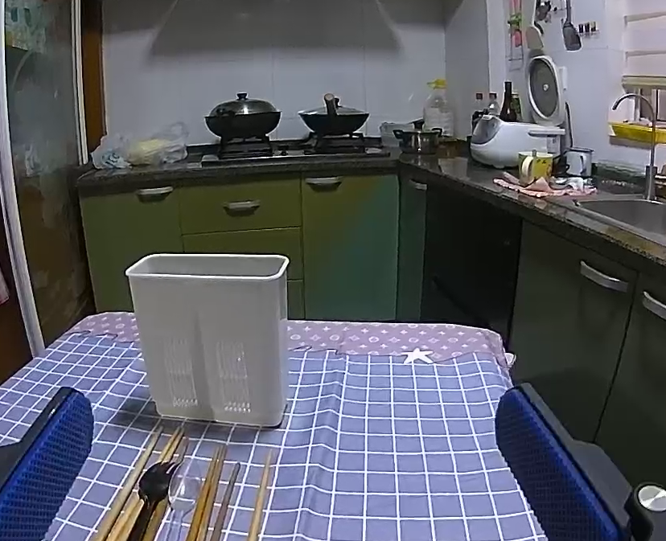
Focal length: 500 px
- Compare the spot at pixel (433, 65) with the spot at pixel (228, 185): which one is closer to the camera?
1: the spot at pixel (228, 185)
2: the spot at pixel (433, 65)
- 1
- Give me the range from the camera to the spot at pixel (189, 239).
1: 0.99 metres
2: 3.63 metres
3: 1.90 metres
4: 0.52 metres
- 3
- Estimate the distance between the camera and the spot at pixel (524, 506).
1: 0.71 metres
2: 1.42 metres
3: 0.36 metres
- 3
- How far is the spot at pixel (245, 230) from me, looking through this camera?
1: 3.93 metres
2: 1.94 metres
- 2
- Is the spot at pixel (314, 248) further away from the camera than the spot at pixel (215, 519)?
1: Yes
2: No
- 1
